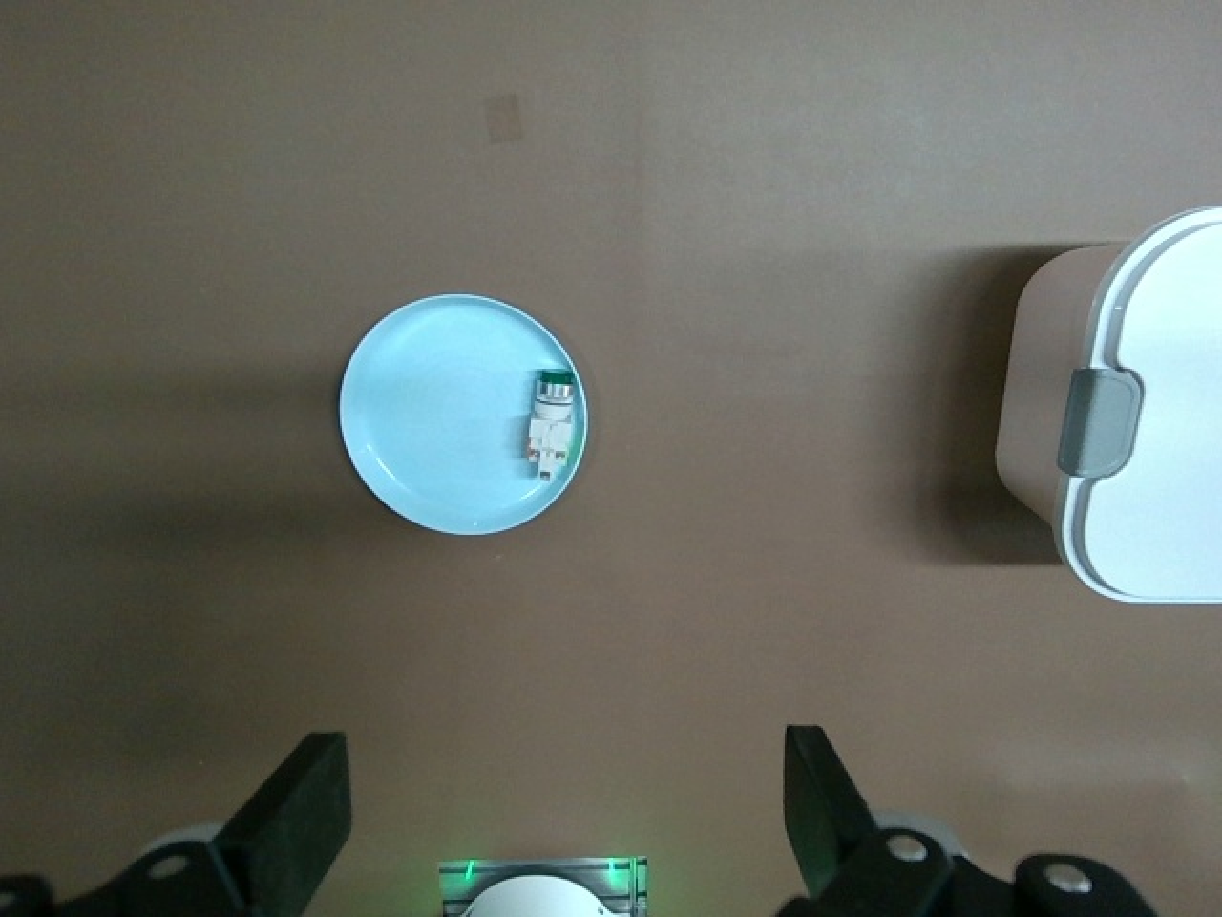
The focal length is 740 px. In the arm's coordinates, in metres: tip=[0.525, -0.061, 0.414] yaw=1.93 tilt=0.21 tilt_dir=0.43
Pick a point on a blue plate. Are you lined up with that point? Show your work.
Blue plate: at (440, 381)
Where the gripper would land: (594, 384)
Gap right in the picture ≈ -0.117 m
Gap up in the picture ≈ 0.005 m
Picture right, in the arm's axes = (cos(yaw), sin(yaw)) = (cos(1.93), sin(1.93)) = (-0.352, 0.936)
Picture up, in the arm's axes = (-sin(yaw), cos(yaw)) = (-0.936, -0.352)
Move = gap right × picture right + gap up × picture up = -0.117 × (-0.352, 0.936) + 0.005 × (-0.936, -0.352) = (0.037, -0.111) m
Target = tip + move = (0.525, -0.061) + (0.037, -0.111) = (0.562, -0.172) m
Distance to move = √(0.037² + (-0.111)²) = 0.117 m
Lined up (within 0.02 m)? 0.117 ≥ 0.02, so no
